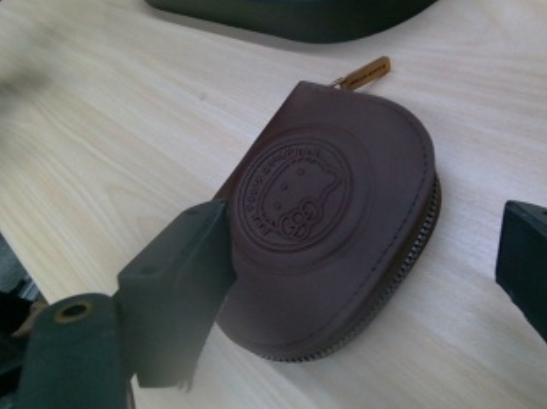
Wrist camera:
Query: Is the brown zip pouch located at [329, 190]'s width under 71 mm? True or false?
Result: false
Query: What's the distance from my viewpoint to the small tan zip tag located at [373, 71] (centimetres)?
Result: 18.4 cm
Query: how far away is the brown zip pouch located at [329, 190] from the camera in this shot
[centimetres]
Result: 14.6 cm
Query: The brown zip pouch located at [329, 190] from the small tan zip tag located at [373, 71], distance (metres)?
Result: 0.073 m
